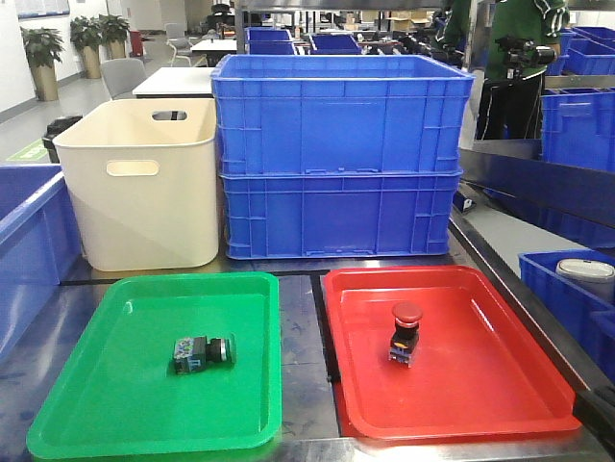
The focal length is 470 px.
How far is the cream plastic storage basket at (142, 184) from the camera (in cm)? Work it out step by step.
Edges: (66, 186), (217, 183)
Actual span ~ 24.2 cm
Span in the image = sqrt((217 - 66)**2 + (186 - 183)**2) = 151 px
Depth = focal length * actual span / span in the image = 470 * 24.2 / 151 = 75.3 cm
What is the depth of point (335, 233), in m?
0.86
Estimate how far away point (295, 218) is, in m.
0.84
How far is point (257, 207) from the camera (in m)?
0.82
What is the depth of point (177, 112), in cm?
105.3
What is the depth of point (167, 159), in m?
0.74
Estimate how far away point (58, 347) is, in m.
0.66
